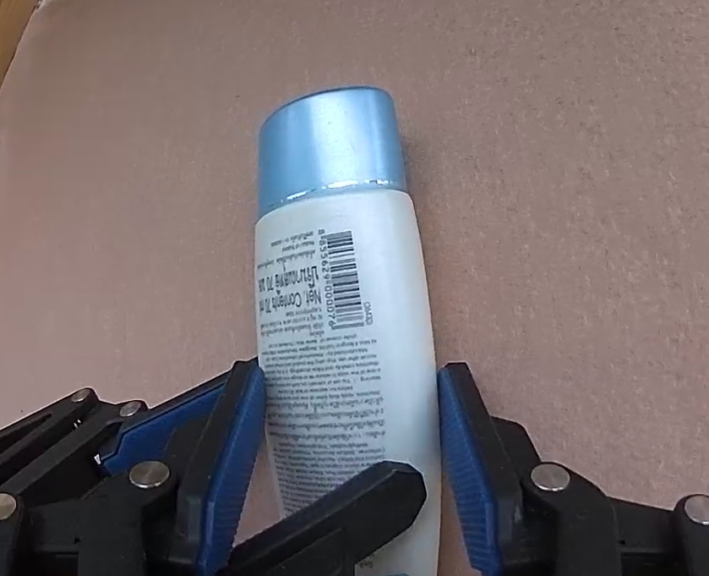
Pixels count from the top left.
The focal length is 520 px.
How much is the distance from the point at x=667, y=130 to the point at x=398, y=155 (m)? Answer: Around 0.064 meters
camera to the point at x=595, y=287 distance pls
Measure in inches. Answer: Around 4.2 inches
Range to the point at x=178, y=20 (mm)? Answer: Around 202 millimeters
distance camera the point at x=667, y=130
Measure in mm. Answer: Around 100 millimeters
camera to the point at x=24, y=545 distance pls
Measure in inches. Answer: Around 2.3 inches
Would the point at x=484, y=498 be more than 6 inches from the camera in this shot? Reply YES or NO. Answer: NO
